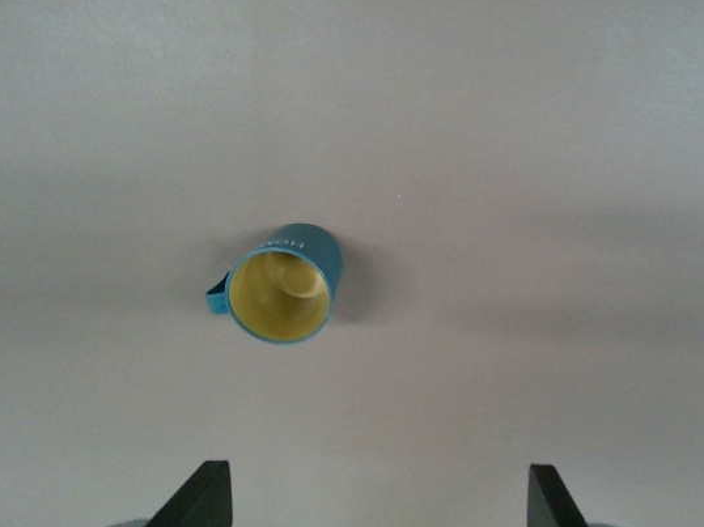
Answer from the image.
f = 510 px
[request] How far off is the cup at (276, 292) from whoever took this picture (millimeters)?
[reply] 484 millimeters
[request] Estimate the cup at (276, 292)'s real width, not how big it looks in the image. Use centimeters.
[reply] 11.4 centimeters
